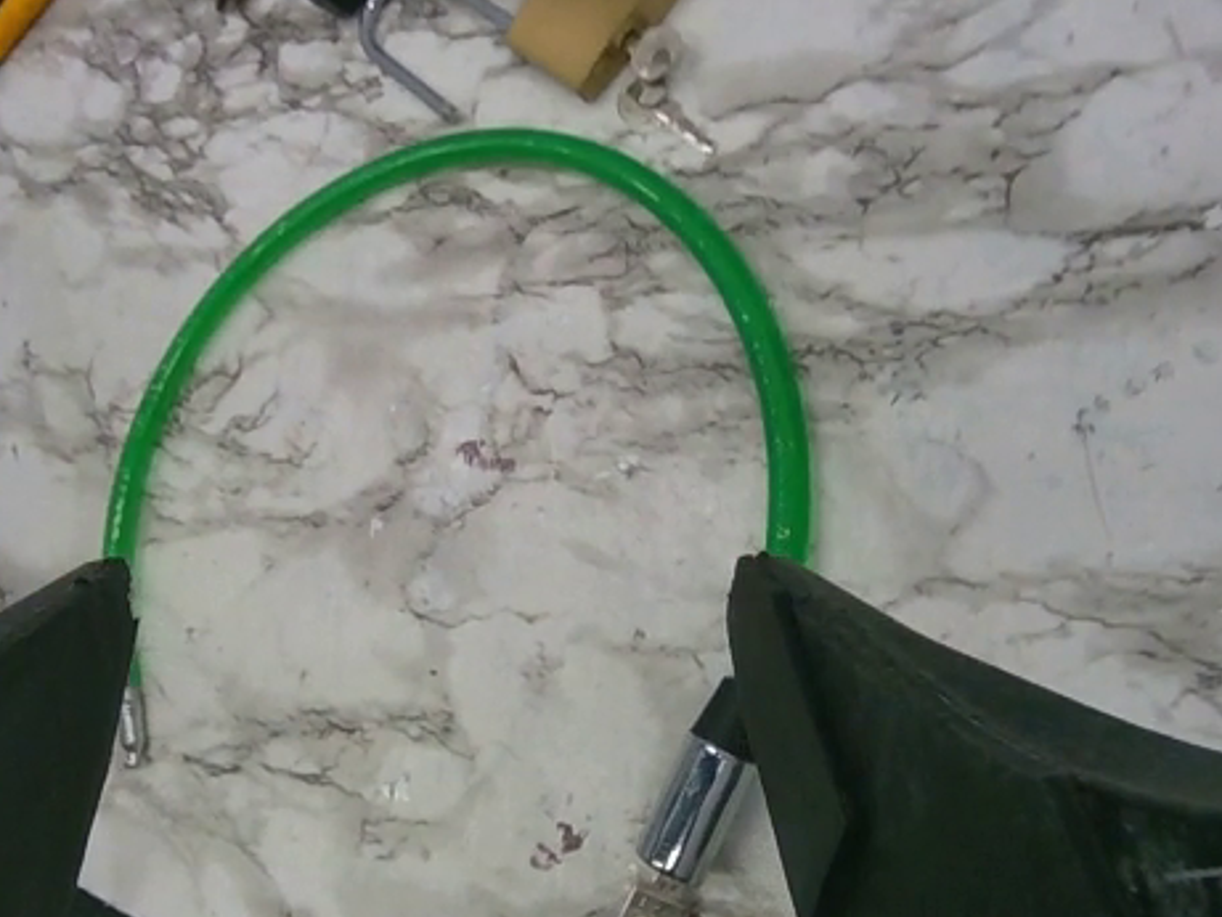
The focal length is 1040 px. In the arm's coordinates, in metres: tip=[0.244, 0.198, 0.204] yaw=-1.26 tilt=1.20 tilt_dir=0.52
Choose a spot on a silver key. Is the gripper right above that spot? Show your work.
Silver key: at (642, 104)
Going straight down, the gripper lands at: (775, 667)
Gap right in the image: about -0.026 m
Gap up in the image: about 0.200 m
Image right, in the arm's axes = (cos(yaw), sin(yaw)) = (cos(-1.26), sin(-1.26)) = (0.306, -0.952)
Image up, in the arm's axes = (-sin(yaw), cos(yaw)) = (0.952, 0.306)
Move = gap right * image right + gap up * image up = -0.026 * (0.306, -0.952) + 0.200 * (0.952, 0.306) = (0.182, 0.086) m
New position = tip + move = (0.244, 0.198) + (0.182, 0.086) = (0.426, 0.284) m
Distance to move = sqrt(0.182^2 + 0.086^2) = 0.201 m
Lined up (within 0.02 m)? 0.201 >= 0.02, so no
